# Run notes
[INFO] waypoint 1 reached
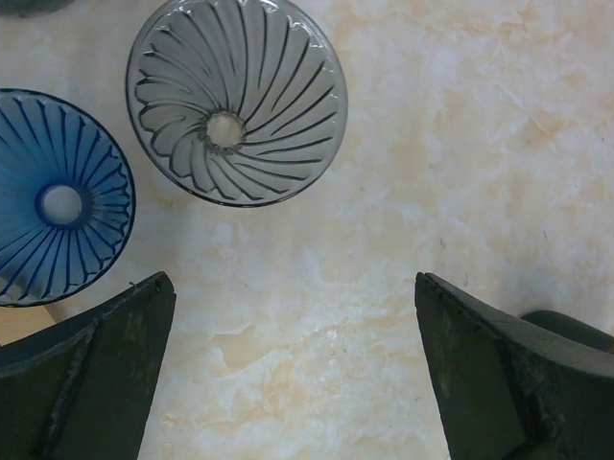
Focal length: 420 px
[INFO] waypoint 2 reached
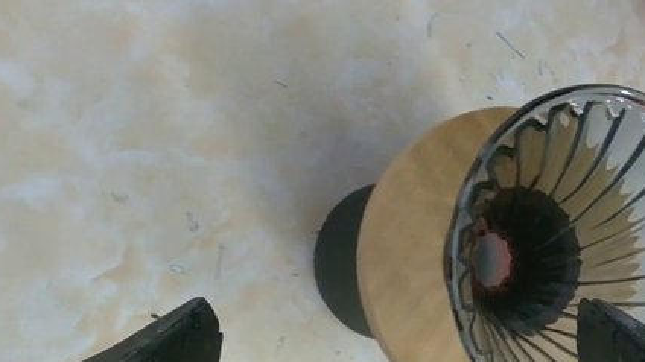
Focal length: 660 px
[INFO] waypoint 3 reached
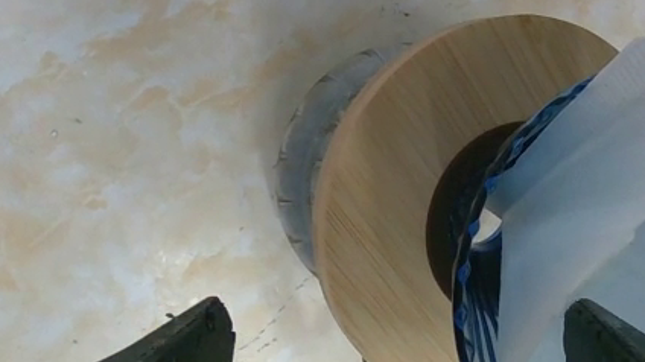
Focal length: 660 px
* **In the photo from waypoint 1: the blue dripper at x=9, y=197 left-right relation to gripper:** Left.
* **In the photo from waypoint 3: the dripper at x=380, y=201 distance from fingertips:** 4.0 cm.
